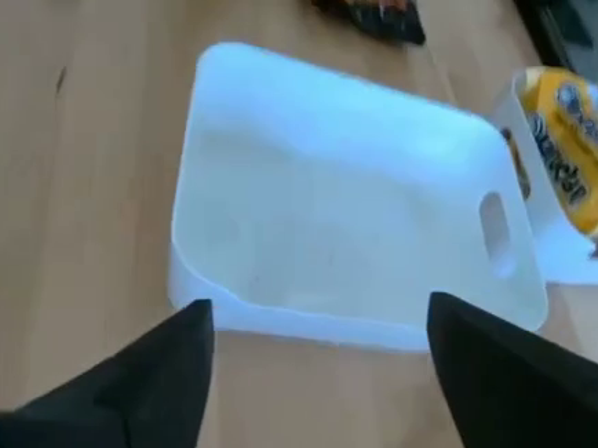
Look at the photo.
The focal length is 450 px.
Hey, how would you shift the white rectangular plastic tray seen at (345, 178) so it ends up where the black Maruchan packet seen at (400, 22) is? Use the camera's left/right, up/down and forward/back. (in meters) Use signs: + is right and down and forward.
+0.064, -0.154, +0.082
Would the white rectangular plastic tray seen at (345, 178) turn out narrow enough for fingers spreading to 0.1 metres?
no
